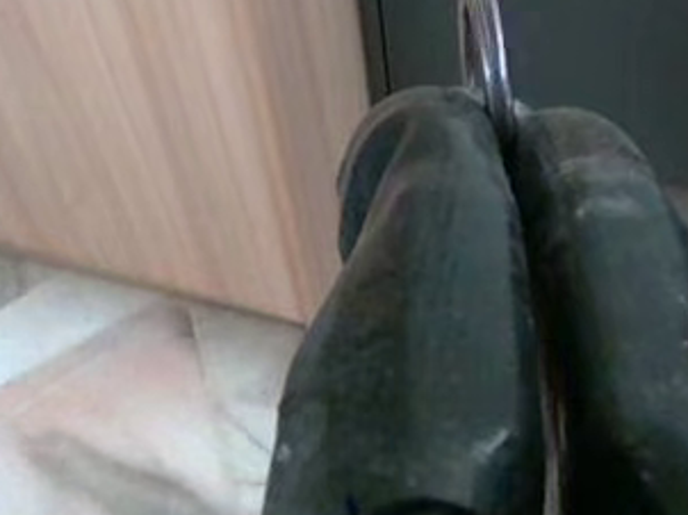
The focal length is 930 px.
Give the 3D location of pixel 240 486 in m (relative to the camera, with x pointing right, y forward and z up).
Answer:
(-0.097, 0.951, -0.219)

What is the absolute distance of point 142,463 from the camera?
3.240ft

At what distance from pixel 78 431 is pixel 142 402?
67mm

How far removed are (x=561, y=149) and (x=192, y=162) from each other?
2.618 ft

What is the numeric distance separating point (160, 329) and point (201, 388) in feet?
0.346

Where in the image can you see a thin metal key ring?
[479,44]

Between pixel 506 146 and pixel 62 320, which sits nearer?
pixel 506 146

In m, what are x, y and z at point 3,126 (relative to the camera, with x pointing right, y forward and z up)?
(-0.332, 0.946, 0.132)

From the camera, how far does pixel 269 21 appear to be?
73.6cm

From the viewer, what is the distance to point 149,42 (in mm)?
773

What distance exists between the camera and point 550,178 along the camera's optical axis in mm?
76

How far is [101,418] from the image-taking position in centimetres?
103.2

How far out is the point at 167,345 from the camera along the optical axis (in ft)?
3.571

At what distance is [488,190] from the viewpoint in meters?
0.069

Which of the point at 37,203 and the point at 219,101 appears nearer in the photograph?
the point at 219,101

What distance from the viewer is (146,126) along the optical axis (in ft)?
2.788

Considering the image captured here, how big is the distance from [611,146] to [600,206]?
12mm
